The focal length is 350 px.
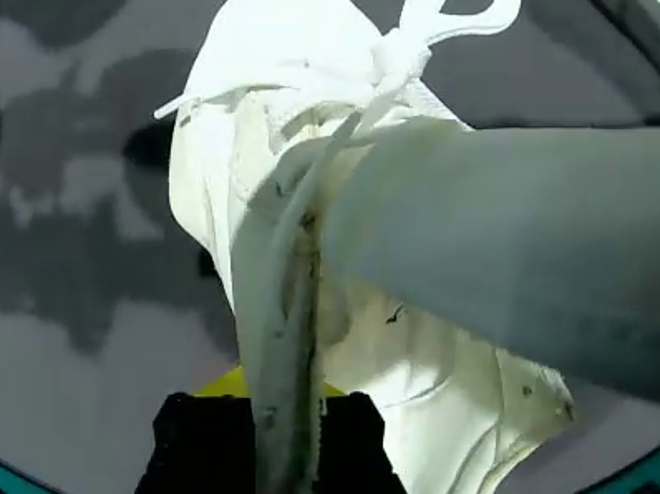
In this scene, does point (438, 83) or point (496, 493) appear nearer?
point (438, 83)

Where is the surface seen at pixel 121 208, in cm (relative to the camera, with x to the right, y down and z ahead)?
(-14.7, -2.7, 21.8)

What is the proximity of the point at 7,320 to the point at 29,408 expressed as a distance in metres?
0.095

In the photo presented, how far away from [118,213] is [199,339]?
108 millimetres

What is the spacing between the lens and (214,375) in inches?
8.92

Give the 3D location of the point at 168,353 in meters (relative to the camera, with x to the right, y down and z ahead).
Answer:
(-0.114, 0.078, 0.225)

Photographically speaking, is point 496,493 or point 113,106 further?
point 496,493

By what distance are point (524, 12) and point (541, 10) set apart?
0.024m

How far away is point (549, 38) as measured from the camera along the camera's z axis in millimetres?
220

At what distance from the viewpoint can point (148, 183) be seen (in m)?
0.217

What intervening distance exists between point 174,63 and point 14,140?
0.579 ft

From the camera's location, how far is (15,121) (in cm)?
20.9

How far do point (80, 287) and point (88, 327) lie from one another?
1.28 inches

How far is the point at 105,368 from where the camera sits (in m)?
0.224

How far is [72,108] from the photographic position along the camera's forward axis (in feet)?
0.693

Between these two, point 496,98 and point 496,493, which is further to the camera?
point 496,493

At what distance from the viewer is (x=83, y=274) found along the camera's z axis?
0.720ft

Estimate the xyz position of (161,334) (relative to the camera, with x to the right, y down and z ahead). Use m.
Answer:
(-0.118, 0.063, 0.224)

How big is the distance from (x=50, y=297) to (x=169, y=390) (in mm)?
128

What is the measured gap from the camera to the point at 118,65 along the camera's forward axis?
0.692 ft

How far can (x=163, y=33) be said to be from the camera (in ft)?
0.693
